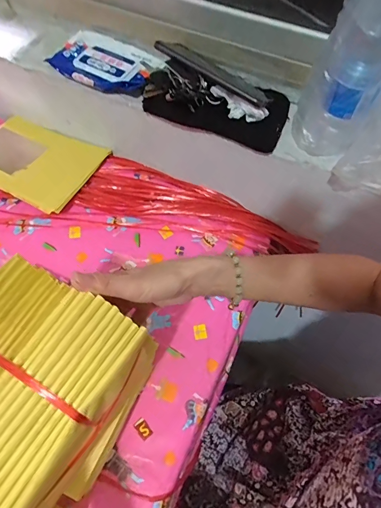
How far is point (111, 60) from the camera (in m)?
0.535
